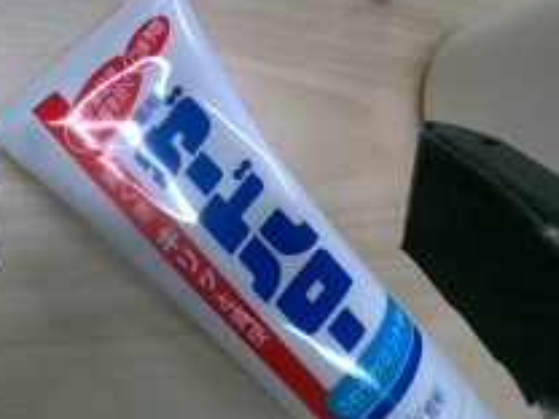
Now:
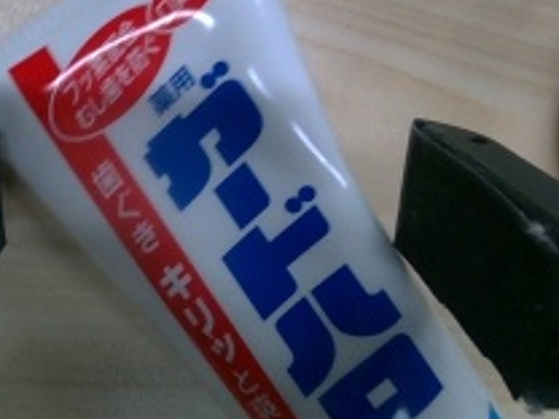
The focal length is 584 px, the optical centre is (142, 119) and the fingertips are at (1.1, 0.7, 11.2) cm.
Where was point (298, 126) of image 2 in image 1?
[234, 125]
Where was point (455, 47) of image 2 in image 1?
[336, 63]
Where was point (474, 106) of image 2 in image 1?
[356, 103]
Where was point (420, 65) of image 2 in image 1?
[314, 79]
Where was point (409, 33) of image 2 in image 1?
[303, 57]
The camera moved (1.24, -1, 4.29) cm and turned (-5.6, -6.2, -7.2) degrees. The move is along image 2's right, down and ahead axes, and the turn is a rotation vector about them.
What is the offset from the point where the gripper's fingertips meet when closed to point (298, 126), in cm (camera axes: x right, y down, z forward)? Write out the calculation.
Same point in image 1: (234, 125)
Lens distortion: small
Without the rotation = (234, 125) rotated by (5.6, 6.2, 7.2) degrees = (302, 83)
Shift in y = 83 - 126 = -43 px
Pixels from centre = 83 - 119 = -36 px
Depth = (focal length × move down - pixels from centre × move ahead) / shift = (584 × (-1) - (-36) × 4.29) / (-43) = (-584 - (-154.44)) / (-43) = -429.56 / (-43) = 10.0 cm
Right of the camera = (x - centre x) × depth / focal length = (298 - 142) × 10.0 / 584 = 2.7 cm
Down from the camera = (y - centre y) × depth / focal length = (126 - 119) × 10.0 / 584 = 0.1 cm
Offset = (right, down, depth) - fingertips = (2.7, 0.1, 10.0) - (1.1, 0.7, 11.2) = (1.6, -0.6, -1.2) cm
Between the fingers? yes
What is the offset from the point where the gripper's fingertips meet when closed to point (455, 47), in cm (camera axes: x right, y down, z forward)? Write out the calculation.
Same point in image 1: (336, 63)
Lens distortion: small
Without the rotation = (336, 63) rotated by (5.6, 6.2, 7.2) degrees = (422, 31)
Shift in x = 422 - 455 = -33 px
Pixels from centre = 422 - 142 = 280 px
Depth = (focal length × move right - pixels from centre × move ahead) / shift = (584 × 1.24 - 280 × 4.29) / (-33) = (724.16 - 1201.2) / (-33) = -477.04 / (-33) = 14.5 cm
Right of the camera = (x - centre x) × depth / focal length = (455 - 142) × 14.5 / 584 = 7.8 cm
Down from the camera = (y - centre y) × depth / focal length = (47 - 119) × 14.5 / 584 = -1.8 cm
Offset = (right, down, depth) - fingertips = (7.8, -1.8, 14.5) - (1.1, 0.7, 11.2) = (6.7, -2.5, 3.3) cm
Between the fingers? no
